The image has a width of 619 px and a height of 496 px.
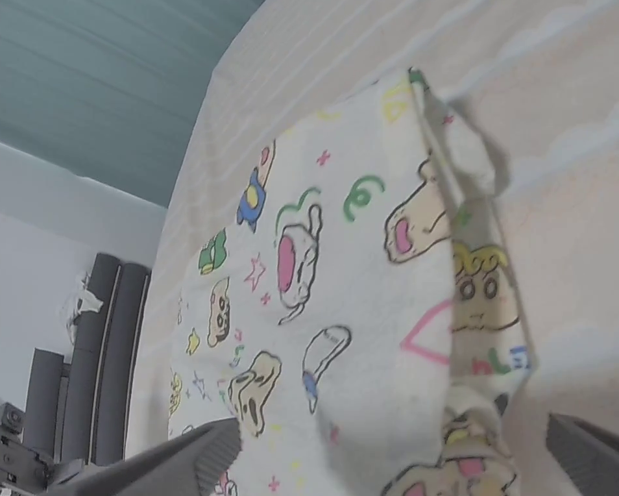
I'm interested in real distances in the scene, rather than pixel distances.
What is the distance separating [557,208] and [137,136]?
7.058 ft

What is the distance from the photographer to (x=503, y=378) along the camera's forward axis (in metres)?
0.097

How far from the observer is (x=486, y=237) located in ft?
0.406

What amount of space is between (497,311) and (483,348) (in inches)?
0.58

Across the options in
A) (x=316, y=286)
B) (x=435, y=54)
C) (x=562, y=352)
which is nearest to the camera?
(x=562, y=352)

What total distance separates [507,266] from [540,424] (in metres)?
0.061

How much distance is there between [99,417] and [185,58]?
183.2 cm

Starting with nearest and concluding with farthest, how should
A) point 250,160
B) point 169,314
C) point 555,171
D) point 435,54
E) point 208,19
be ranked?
point 555,171 < point 435,54 < point 250,160 < point 169,314 < point 208,19

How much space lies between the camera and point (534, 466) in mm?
80

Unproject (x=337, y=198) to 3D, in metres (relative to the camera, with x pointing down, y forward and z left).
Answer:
(-0.021, 0.147, -0.012)

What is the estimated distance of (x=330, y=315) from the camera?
5.28 inches

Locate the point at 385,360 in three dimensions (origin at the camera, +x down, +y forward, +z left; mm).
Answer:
(37, 104, -24)

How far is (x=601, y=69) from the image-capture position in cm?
10.1

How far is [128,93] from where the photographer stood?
1610mm

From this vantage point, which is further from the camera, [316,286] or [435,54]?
[435,54]

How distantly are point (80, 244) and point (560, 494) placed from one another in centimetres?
234.7

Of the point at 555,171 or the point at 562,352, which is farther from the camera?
the point at 555,171

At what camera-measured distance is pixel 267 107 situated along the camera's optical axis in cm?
44.7

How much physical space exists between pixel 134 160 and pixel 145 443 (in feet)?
6.333

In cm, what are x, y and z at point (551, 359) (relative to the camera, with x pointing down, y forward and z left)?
(3.8, 9.1, -8.0)

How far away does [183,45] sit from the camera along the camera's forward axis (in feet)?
4.688

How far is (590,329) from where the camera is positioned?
8.3 centimetres

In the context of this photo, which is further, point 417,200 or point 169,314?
point 169,314
